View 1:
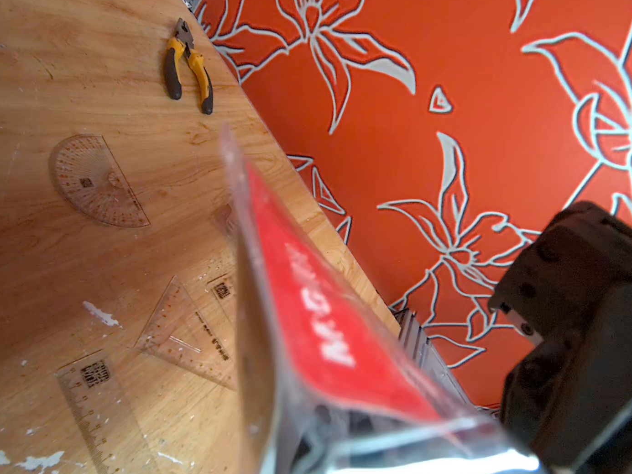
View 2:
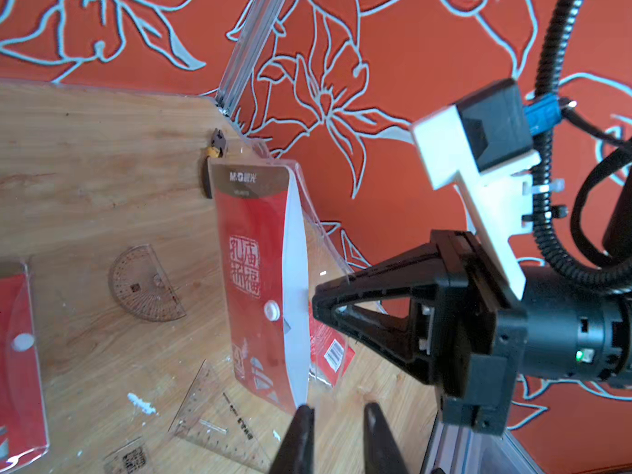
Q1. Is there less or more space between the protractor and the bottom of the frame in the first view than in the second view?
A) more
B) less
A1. A) more

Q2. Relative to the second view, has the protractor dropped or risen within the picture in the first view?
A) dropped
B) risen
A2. B) risen

